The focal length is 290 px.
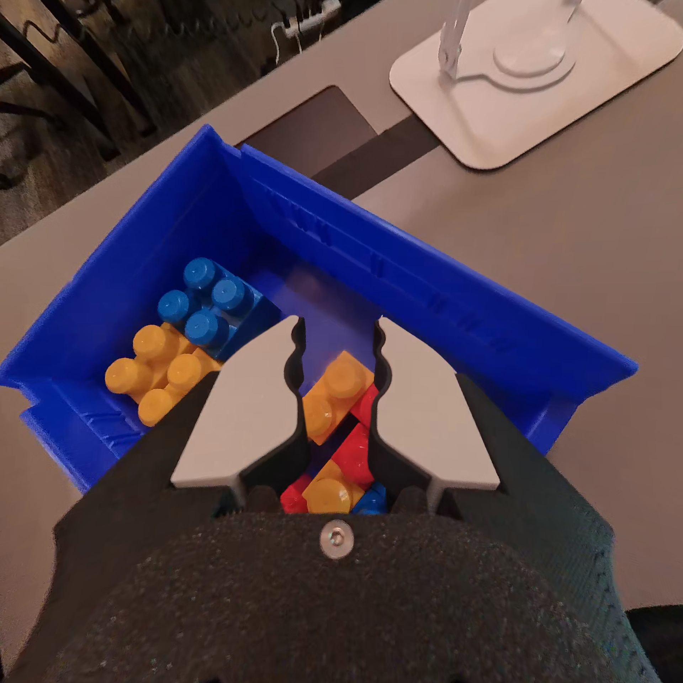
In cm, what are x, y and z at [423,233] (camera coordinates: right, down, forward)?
(7.5, -9.9, 26.2)

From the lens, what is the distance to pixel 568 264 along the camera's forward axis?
23.7 centimetres

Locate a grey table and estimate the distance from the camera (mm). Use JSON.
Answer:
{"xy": [517, 258], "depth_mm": 244}

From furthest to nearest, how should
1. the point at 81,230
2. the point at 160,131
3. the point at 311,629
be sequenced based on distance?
1. the point at 160,131
2. the point at 81,230
3. the point at 311,629

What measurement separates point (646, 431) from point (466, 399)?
22.4 cm

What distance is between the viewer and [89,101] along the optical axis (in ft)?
4.595

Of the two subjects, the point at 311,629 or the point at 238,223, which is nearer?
the point at 311,629

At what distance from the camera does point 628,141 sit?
0.249 metres

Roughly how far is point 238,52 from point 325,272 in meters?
1.722

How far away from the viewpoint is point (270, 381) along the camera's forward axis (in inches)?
3.48

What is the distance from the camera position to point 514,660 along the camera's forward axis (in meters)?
0.038

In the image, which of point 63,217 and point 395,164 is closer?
point 395,164

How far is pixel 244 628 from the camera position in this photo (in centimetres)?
4.0

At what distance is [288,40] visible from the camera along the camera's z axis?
1.288 metres

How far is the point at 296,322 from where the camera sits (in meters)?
0.118

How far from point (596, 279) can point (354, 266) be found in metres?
0.196

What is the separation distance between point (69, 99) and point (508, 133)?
6.145ft

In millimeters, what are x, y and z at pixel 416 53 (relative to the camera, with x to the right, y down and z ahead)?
(77, -299, 297)

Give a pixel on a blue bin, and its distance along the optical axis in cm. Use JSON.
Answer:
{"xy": [122, 236], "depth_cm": 18.8}
